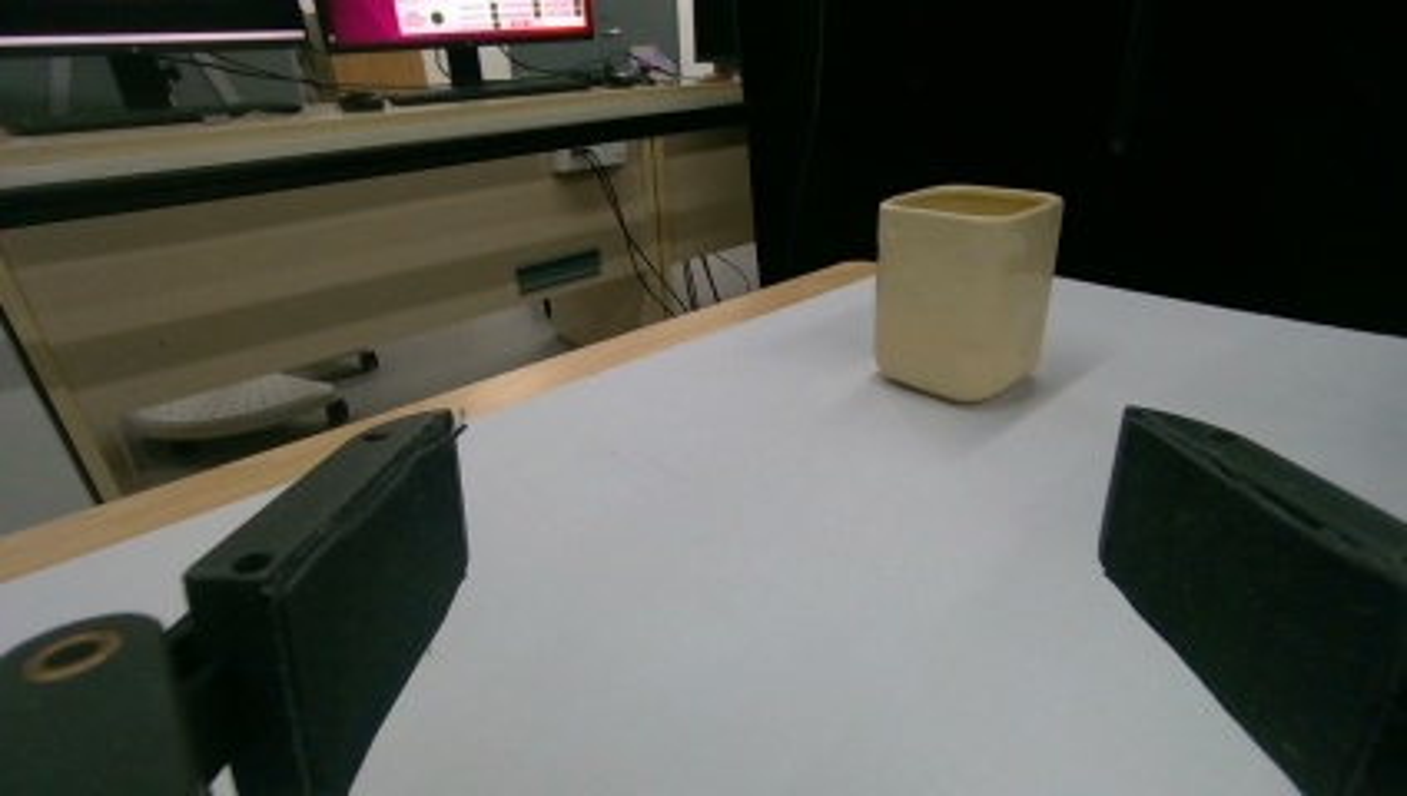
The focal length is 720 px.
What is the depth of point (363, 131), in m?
1.244
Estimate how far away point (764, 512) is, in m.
0.334
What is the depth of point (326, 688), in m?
0.065
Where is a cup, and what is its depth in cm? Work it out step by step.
Position in the image: (970, 237)
Endpoints: (876, 289), (1048, 298)
Span in pixels = √((1048 - 876)² + (298 - 289)²) = 172 px
Actual span ≈ 9.7 cm
Depth = focal length × actual span / span in pixels = 720 × 9.7 / 172 = 40.6 cm
